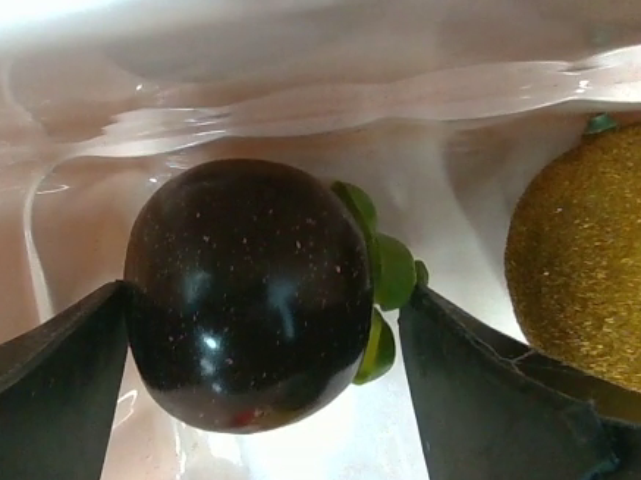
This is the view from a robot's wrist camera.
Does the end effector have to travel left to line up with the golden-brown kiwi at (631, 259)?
no
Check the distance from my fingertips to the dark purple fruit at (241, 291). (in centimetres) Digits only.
3.3
